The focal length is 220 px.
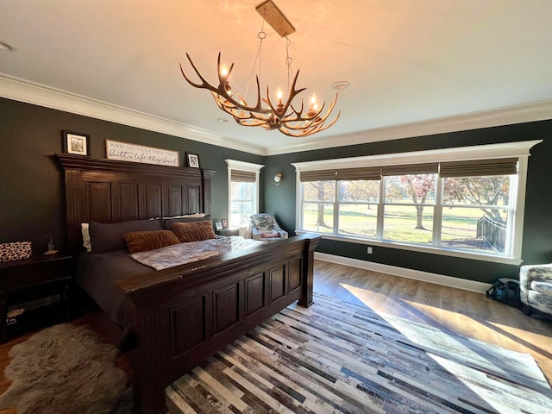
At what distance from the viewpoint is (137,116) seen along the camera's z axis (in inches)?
131

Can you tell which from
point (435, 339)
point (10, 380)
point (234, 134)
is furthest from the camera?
point (234, 134)

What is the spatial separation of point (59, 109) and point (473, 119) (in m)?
5.64

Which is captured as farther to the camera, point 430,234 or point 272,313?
point 430,234

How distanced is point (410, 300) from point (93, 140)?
4888 millimetres

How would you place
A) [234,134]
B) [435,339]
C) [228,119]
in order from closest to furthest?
[435,339] < [228,119] < [234,134]

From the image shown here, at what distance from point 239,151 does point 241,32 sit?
3.43 meters

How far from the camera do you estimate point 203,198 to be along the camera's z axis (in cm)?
420

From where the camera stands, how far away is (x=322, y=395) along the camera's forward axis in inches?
62.9

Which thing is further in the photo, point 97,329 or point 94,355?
point 97,329

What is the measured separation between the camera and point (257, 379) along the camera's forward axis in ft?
5.65

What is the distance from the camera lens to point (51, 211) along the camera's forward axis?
2.67m

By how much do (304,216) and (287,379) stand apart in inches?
147

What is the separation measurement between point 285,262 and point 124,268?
5.27 ft

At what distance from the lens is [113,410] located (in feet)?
4.73

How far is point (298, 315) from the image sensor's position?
268 cm

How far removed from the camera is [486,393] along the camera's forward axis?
163cm

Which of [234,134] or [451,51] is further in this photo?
[234,134]

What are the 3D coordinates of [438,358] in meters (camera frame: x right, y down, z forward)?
(1.47, 1.37, 1.98)

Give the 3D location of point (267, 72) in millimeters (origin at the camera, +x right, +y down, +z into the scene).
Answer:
(-83, -1354, 2211)

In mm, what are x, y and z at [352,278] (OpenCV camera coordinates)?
(1340, 1249, 3846)

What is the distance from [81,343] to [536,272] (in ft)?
16.6

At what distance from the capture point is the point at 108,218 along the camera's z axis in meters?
3.04
